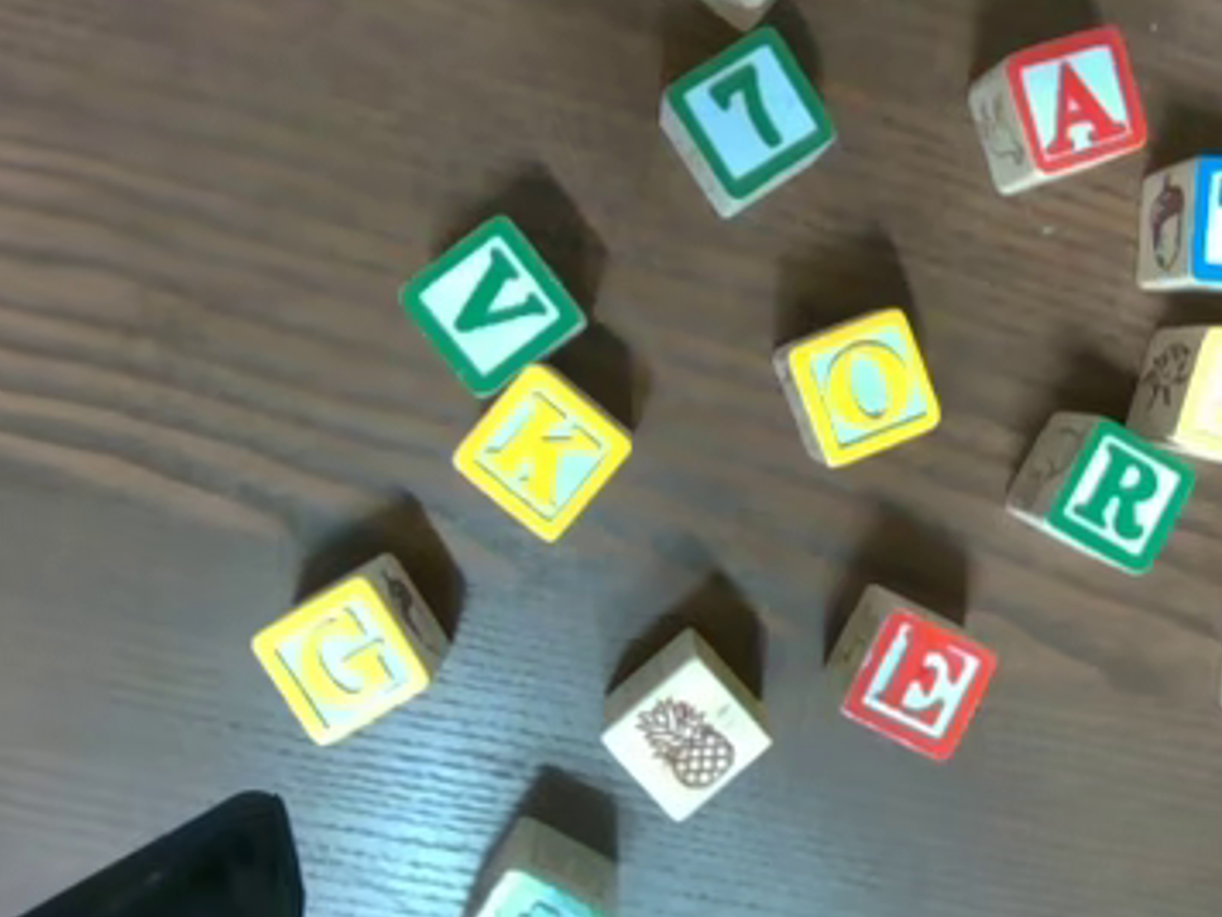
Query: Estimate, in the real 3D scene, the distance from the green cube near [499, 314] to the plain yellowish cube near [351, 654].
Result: Around 83mm
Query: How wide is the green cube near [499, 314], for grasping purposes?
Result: Around 30mm
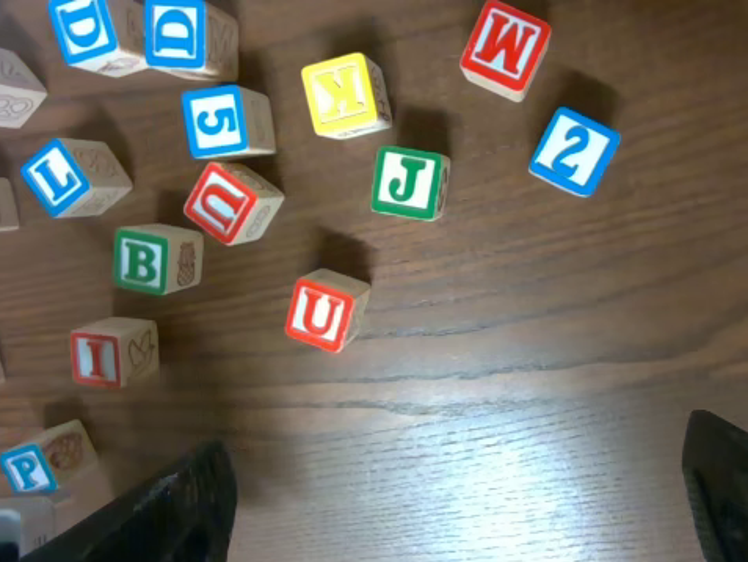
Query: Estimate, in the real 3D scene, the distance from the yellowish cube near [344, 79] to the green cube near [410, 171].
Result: Around 50mm
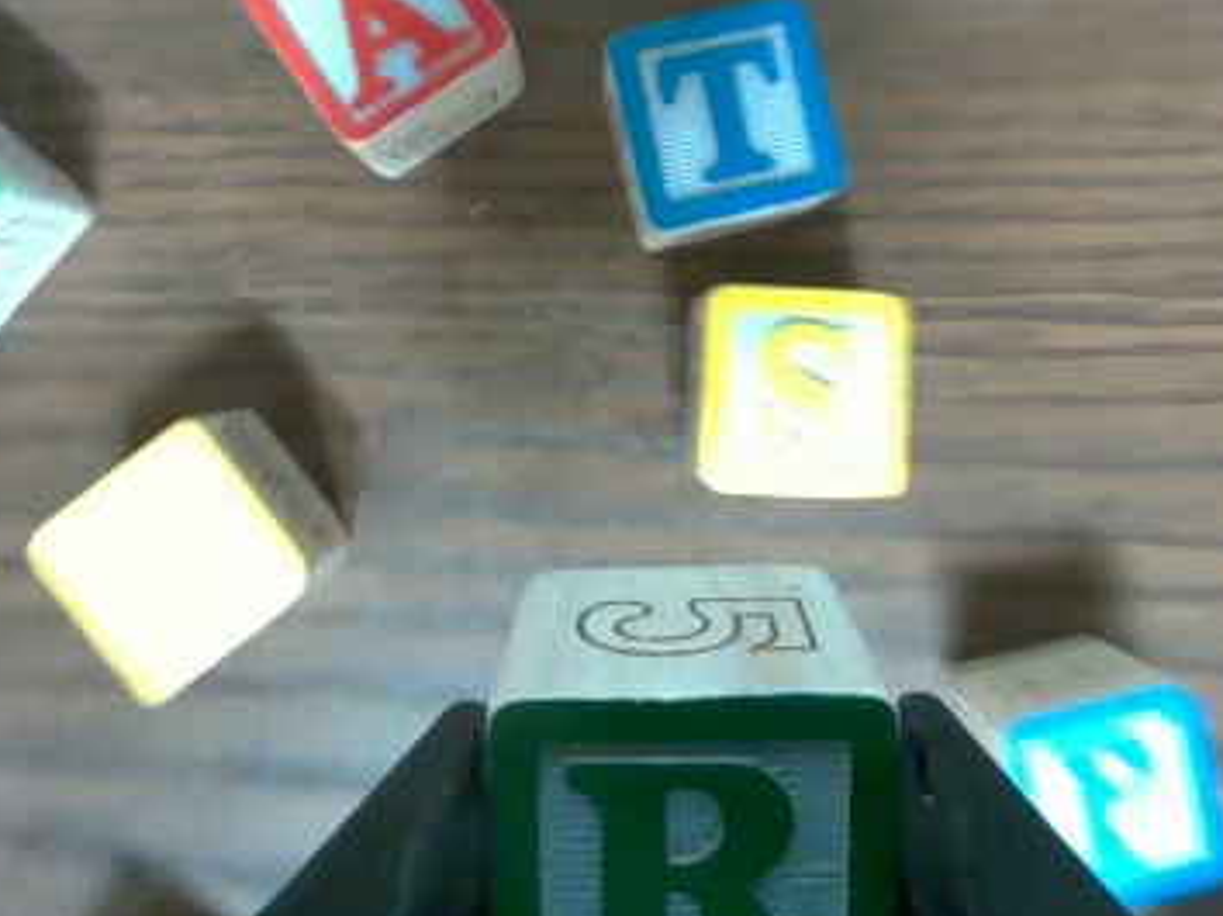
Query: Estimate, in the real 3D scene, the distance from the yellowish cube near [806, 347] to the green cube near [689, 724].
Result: Around 93mm
